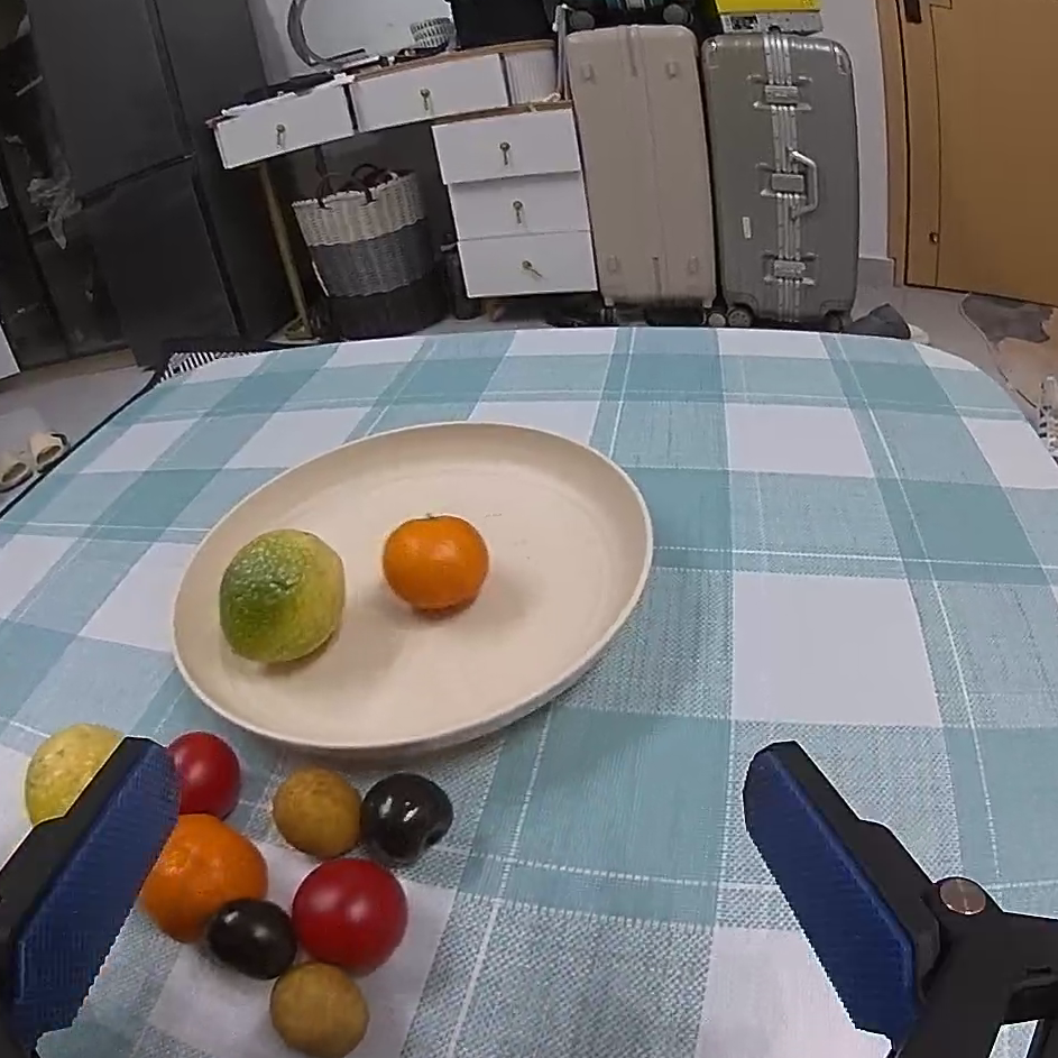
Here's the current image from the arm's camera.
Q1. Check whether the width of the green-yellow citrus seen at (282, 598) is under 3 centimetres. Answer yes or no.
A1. no

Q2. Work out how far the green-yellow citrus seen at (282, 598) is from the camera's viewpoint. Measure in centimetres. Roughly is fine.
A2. Around 24 centimetres.

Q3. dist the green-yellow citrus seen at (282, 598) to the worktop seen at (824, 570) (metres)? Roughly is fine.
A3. About 0.22 metres.

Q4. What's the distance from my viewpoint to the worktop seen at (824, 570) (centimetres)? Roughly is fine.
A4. The worktop seen at (824, 570) sits about 26 centimetres away.

